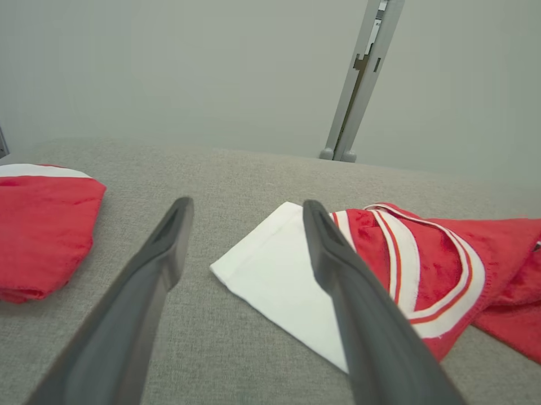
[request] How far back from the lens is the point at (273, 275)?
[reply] About 22.7 centimeters
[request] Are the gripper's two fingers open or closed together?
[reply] The two fingers are open, with a gap between them.
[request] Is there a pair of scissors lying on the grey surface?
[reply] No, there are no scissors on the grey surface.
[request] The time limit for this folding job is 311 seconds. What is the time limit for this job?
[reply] 311 seconds
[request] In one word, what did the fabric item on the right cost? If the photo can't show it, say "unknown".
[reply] Unknown
